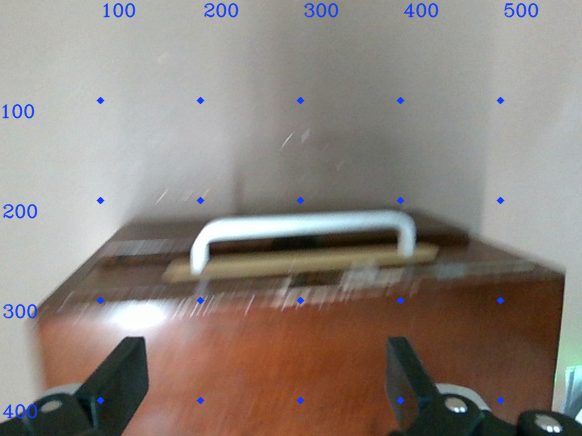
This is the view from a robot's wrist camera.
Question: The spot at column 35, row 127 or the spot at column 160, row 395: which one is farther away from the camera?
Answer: The spot at column 35, row 127.

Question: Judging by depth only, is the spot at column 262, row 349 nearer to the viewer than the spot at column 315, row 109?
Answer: Yep.

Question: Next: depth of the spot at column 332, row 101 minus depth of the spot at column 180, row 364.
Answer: 7.6 inches.

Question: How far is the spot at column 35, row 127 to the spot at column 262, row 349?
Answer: 12.8 inches.

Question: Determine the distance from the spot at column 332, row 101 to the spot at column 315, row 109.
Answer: 0.8 inches.

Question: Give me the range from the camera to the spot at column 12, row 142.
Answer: 15.6 inches.

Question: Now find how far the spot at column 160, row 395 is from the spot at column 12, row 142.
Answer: 12.1 inches.

